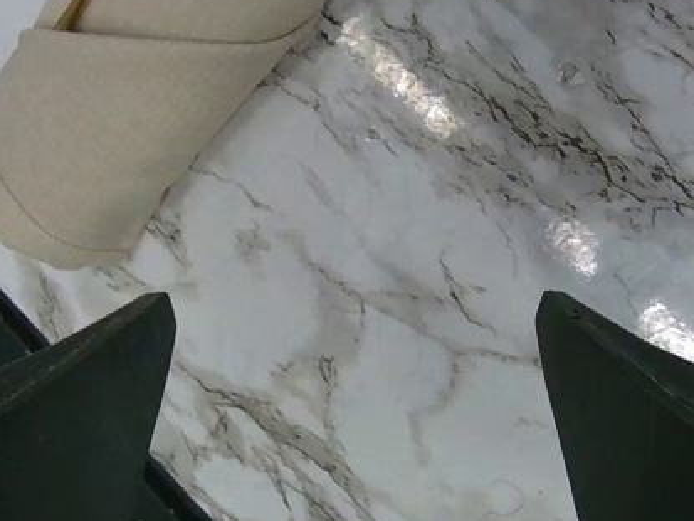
### Need depth of the surface at x=657, y=84 from the camera. (in inches) Leave out the unit.
7.4

### Which of the surface at x=636, y=231 and the surface at x=121, y=513 is the camera farther from?
surface at x=636, y=231

### Assess if the surface at x=231, y=299 is at a larger distance from the camera than the surface at x=469, y=251.
yes

### dist the surface at x=121, y=513 to the surface at x=392, y=347 in inches? Leave out the unit.
5.9

### how far away is the surface at x=657, y=84 from the surface at x=636, y=231
(in inches) Leave out the unit.
1.8

